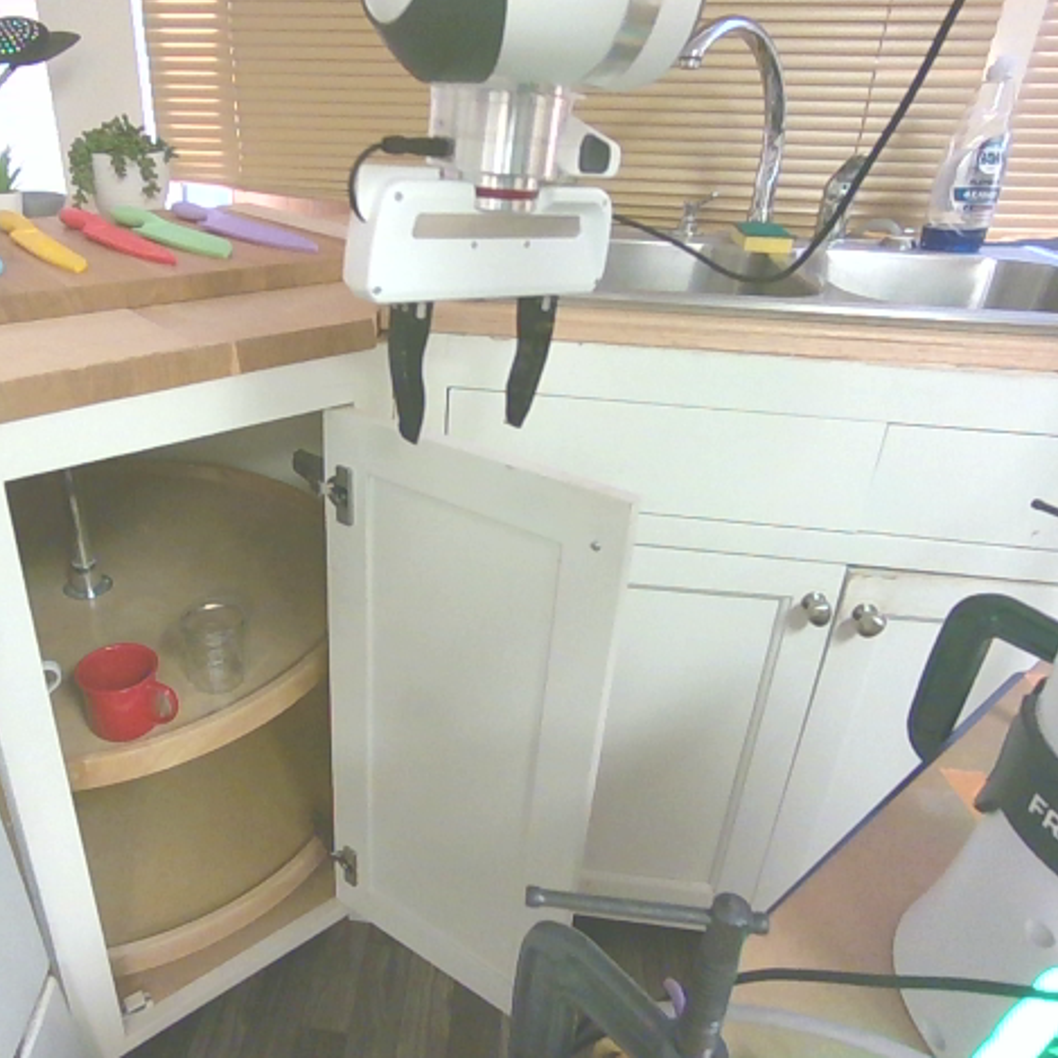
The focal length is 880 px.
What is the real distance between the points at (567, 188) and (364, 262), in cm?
15.0
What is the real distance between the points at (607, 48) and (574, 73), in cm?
2.0
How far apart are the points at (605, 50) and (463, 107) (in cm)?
10.8
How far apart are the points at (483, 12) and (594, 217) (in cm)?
23.4
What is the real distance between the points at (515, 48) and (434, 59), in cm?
4.0
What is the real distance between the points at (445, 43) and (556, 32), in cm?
5.6
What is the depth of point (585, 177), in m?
0.572
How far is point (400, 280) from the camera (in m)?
0.543
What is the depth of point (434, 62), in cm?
41.6
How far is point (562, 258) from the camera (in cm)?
60.7
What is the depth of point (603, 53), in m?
0.437
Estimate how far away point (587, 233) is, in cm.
61.1
